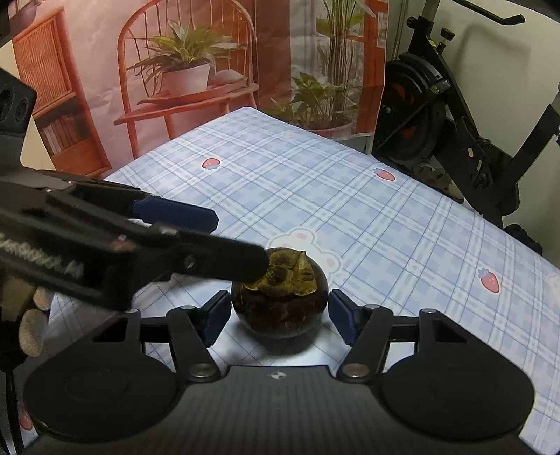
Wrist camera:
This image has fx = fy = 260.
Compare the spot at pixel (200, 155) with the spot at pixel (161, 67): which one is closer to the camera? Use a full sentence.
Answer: In the depth comparison of the spot at pixel (200, 155) and the spot at pixel (161, 67), the closer one is the spot at pixel (200, 155).
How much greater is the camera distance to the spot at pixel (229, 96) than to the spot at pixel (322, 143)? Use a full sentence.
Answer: The depth gap between the spot at pixel (322, 143) and the farther spot at pixel (229, 96) is 36.1 centimetres.
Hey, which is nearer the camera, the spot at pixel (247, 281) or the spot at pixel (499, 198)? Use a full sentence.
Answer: The nearer to the camera, of the spot at pixel (247, 281) and the spot at pixel (499, 198), is the spot at pixel (247, 281).
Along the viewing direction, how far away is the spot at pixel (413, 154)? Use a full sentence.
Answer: The photo places the spot at pixel (413, 154) at a depth of 94.7 centimetres.
